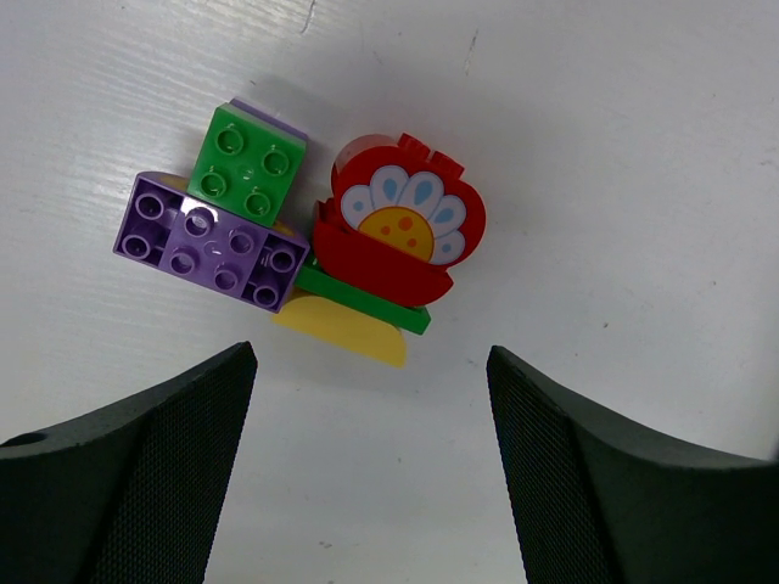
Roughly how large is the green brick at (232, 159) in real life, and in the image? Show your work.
Actual span: about 3.1 cm
Opposite edges: (202, 146), (290, 185)
Apparent span = sqrt((290 - 202)^2 + (185 - 146)^2) = 96 px
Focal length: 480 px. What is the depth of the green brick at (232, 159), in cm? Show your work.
Distance = focal length * actual span / apparent span = 480 * 3.1 / 96 = 15.5 cm
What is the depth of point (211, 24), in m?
0.17
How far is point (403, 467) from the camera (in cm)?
29.0
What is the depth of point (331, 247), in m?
0.19
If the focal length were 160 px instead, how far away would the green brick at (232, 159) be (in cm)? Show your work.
Distance = focal length * actual span / apparent span = 160 * 3.1 / 96 = 5.2 cm
